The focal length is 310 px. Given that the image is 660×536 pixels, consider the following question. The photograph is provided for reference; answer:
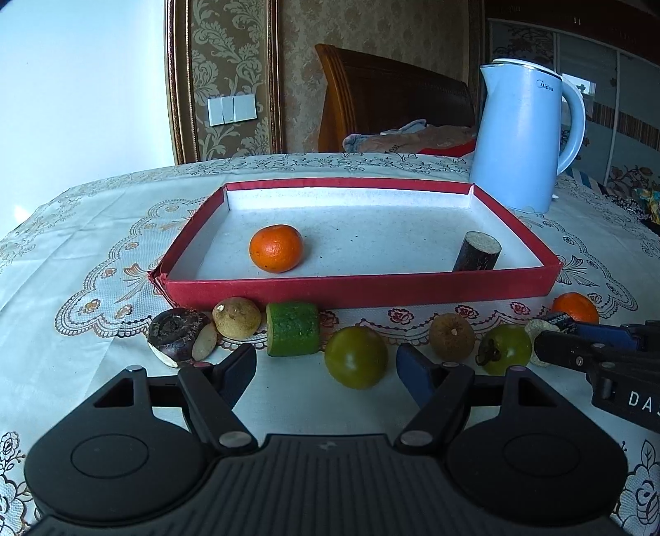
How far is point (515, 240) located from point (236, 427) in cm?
31.5

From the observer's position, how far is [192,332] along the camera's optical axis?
6.64 inches

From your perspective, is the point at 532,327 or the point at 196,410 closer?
the point at 196,410

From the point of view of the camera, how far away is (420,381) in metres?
0.11

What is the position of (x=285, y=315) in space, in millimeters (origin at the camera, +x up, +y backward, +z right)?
(-23, -174, -24)

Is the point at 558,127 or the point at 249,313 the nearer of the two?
the point at 249,313

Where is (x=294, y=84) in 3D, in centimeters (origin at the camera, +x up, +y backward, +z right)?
(75.0, -105.0, -12.7)

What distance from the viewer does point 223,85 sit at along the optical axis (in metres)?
0.80

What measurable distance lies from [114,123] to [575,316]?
102.9 centimetres

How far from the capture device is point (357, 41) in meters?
1.17

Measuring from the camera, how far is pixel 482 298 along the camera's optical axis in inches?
8.71

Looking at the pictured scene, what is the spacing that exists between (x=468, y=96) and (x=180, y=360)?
2.88 meters

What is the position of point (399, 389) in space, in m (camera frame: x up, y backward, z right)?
(-0.064, -0.162, 0.041)

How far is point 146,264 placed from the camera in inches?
10.55

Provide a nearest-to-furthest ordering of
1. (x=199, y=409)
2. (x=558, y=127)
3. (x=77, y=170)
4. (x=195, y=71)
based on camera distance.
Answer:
(x=199, y=409) → (x=558, y=127) → (x=77, y=170) → (x=195, y=71)

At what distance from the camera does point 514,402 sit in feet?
0.22

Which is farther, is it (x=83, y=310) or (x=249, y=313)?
(x=83, y=310)

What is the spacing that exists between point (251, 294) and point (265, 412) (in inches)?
3.11

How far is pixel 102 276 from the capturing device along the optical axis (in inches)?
9.92

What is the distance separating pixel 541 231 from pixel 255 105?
0.95 meters

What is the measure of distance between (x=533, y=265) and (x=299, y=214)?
0.26 m

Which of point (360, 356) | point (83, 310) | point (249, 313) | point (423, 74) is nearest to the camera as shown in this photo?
point (360, 356)

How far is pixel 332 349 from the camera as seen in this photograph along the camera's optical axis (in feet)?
0.52
